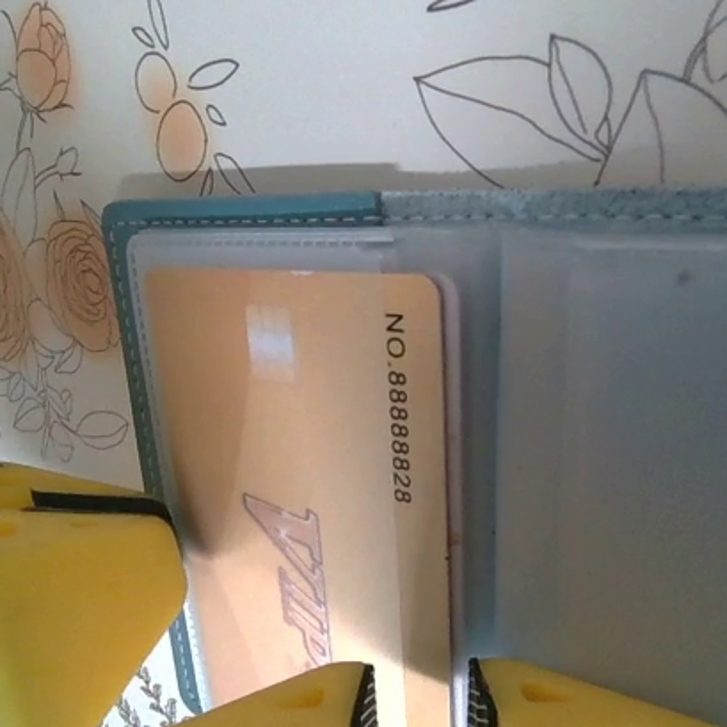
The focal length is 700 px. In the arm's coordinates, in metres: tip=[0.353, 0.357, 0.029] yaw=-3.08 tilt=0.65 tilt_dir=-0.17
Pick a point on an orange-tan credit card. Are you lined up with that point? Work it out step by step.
Orange-tan credit card: pixel (304, 535)
Going straight down, the gripper lands at: (433, 681)
Error right in the image ≈ -0.022 m
Error up in the image ≈ 0.016 m
Image right, in the arm's axes = (cos(yaw), sin(yaw)) = (cos(-3.08), sin(-3.08)) = (-0.998, -0.062)
Image up, in the arm's axes = (-sin(yaw), cos(yaw)) = (0.062, -0.998)
Move = error right × image right + error up × image up = -0.022 × (-0.998, -0.062) + 0.016 × (0.062, -0.998) = (0.023, -0.015) m
Goal = tip + move = (0.353, 0.357) + (0.023, -0.015) = (0.376, 0.342) m
Length of the move = √(0.023² + (-0.015)²) = 0.027 m
Lined up (within 0.02 m)? 0.027 ≥ 0.02, so no
